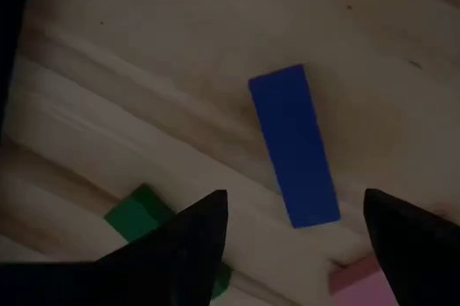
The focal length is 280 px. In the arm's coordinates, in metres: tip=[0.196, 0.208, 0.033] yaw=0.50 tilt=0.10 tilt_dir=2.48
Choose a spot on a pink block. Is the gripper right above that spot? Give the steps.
Pink block: at (360, 288)
Where the gripper would land: (294, 183)
Offset right in the picture ≈ 0.036 m
Offset up in the picture ≈ -0.061 m
Picture right, in the arm's axes = (cos(yaw), sin(yaw)) = (cos(0.50), sin(0.50)) = (0.878, 0.479)
Picture up, in the arm's axes = (-sin(yaw), cos(yaw)) = (-0.479, 0.878)
Move = offset right · picture right + offset up · picture up = 0.036 · (0.878, 0.479) + (-0.061) · (-0.479, 0.878) = (0.061, -0.036) m
Goal = tip + move = (0.196, 0.208) + (0.061, -0.036) = (0.257, 0.172) m
Length of the move = √(0.061² + (-0.036)²) = 0.071 m
Lined up (within 0.02 m)? 0.071 ≥ 0.02, so no
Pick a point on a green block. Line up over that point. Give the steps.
Green block: at (141, 213)
Where the gripper would land: (294, 183)
Offset right in the picture ≈ -0.077 m
Offset up in the picture ≈ -0.020 m
Picture right, in the arm's axes = (cos(yaw), sin(yaw)) = (cos(0.50), sin(0.50)) = (0.878, 0.479)
Picture up, in the arm's axes = (-sin(yaw), cos(yaw)) = (-0.479, 0.878)
Move = offset right · picture right + offset up · picture up = -0.077 · (0.878, 0.479) + (-0.020) · (-0.479, 0.878) = (-0.058, -0.054) m
Goal = tip + move = (0.196, 0.208) + (-0.058, -0.054) = (0.138, 0.154) m
Length of the move = √((-0.058)² + (-0.054)²) = 0.079 m
Lined up to begin with (within 0.02 m)? 0.079 ≥ 0.02, so no
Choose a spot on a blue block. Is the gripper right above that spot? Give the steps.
Blue block: at (279, 88)
Where the gripper would land: (294, 183)
Offset right in the picture ≈ -0.007 m
Offset up in the picture ≈ 0.041 m
Picture right, in the arm's axes = (cos(yaw), sin(yaw)) = (cos(0.50), sin(0.50)) = (0.878, 0.479)
Picture up, in the arm's axes = (-sin(yaw), cos(yaw)) = (-0.479, 0.878)
Move = offset right · picture right + offset up · picture up = -0.007 · (0.878, 0.479) + 0.041 · (-0.479, 0.878) = (-0.026, 0.033) m
Goal = tip + move = (0.196, 0.208) + (-0.026, 0.033) = (0.170, 0.241) m
Length of the move = √((-0.026)² + 0.033²) = 0.042 m
Lined up (within 0.02 m)? 0.042 ≥ 0.02, so no
